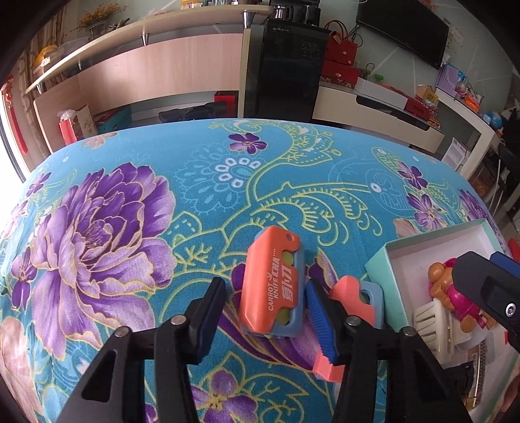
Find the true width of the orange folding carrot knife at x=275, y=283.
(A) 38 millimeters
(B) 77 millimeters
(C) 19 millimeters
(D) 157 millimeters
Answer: (A) 38 millimeters
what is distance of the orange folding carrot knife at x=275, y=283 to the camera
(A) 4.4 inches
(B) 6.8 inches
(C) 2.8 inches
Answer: (A) 4.4 inches
